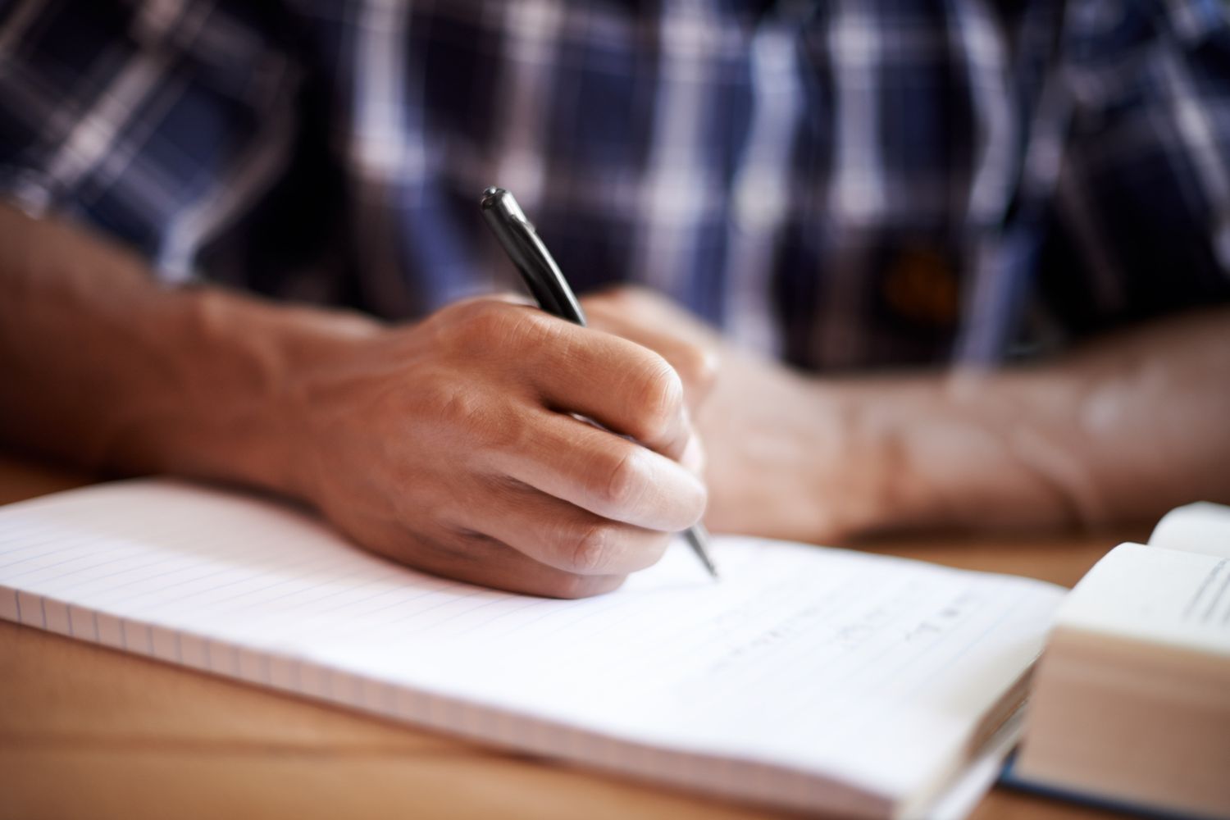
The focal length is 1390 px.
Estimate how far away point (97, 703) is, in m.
0.326
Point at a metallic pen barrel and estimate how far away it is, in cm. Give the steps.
Position in the image: (553, 294)
Endpoints: (491, 191), (716, 574)
Size in pixels = √((716 − 491)² + (574 − 191)²) = 444 px
Physical size ≈ 12.3 cm
Distance from the camera = focal length × physical size / size in pixels = 1390 × 12.3 / 444 = 38.5 cm
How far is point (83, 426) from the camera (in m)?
0.508
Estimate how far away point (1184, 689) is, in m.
0.296
